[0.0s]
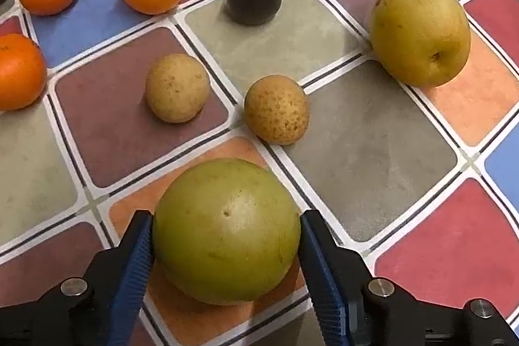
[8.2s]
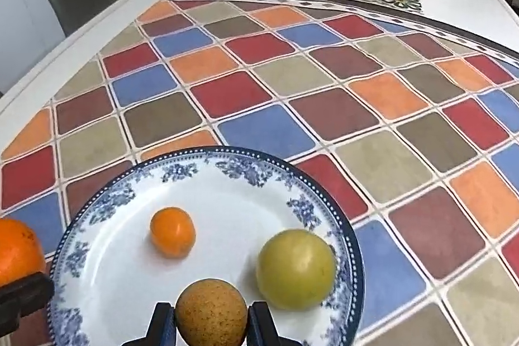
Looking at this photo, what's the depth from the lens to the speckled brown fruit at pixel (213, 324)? Roughly 4.1 in from the viewpoint.
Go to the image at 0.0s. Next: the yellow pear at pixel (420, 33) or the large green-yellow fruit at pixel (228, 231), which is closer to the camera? Going with the large green-yellow fruit.
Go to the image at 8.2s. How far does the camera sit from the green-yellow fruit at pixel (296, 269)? 7.2 in, roughly.
